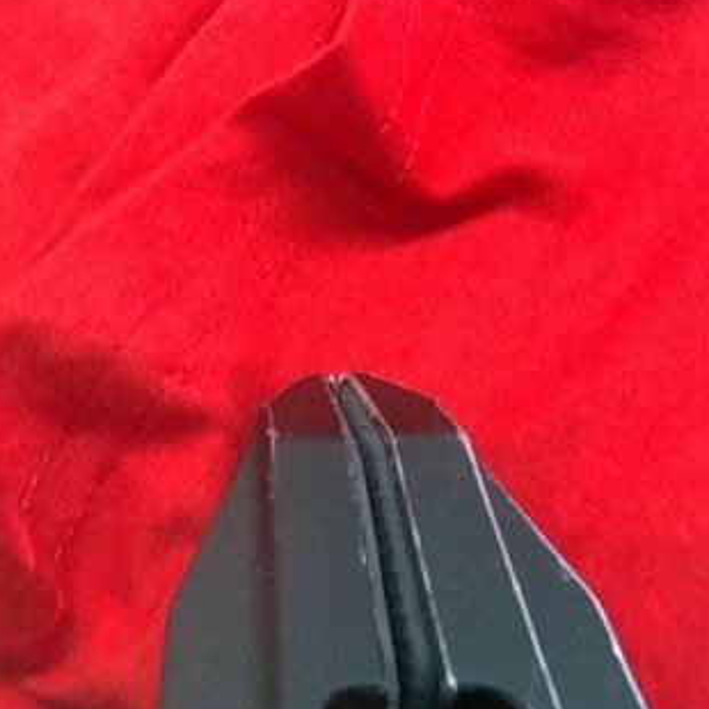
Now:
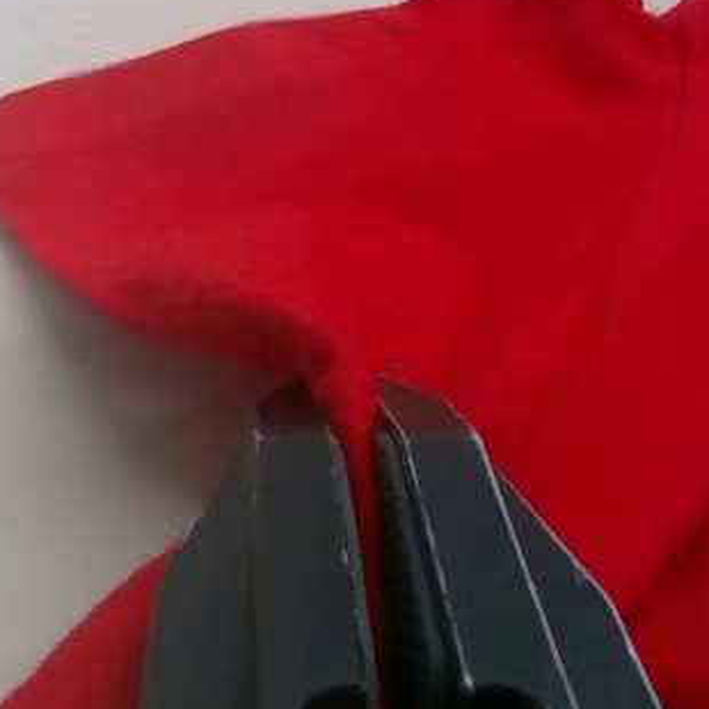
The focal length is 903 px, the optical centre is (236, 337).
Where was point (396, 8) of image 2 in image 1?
out of view
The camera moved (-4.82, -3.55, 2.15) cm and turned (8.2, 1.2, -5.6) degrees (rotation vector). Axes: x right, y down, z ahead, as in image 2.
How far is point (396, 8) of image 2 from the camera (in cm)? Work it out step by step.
Same point in image 1: out of view, so can't triangulate
Depth ≈ 16.3 cm
